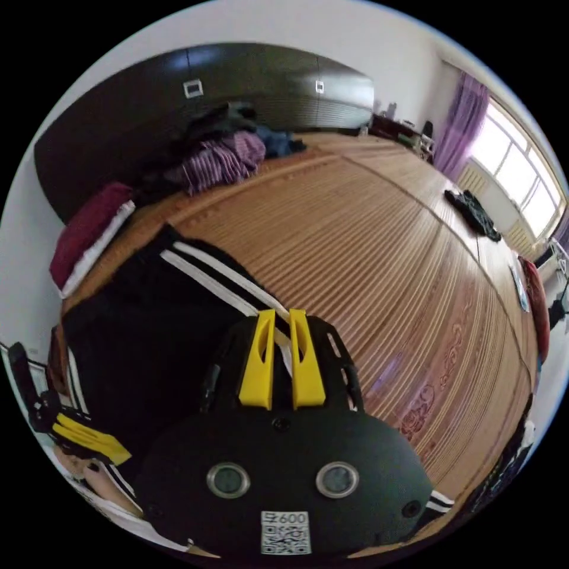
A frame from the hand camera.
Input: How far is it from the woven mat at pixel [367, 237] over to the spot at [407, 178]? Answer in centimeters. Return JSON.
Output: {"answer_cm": 56.0}
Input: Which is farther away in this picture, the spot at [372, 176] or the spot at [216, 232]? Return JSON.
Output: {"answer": "spot at [372, 176]"}
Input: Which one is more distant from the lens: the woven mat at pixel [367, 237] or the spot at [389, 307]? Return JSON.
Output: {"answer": "woven mat at pixel [367, 237]"}
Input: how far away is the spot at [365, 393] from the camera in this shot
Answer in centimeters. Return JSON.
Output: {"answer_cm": 19.5}
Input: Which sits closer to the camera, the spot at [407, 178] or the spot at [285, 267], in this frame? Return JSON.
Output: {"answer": "spot at [285, 267]"}
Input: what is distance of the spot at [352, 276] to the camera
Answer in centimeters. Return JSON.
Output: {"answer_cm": 27.8}
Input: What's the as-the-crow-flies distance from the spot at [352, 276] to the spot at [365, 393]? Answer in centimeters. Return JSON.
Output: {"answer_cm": 19.0}
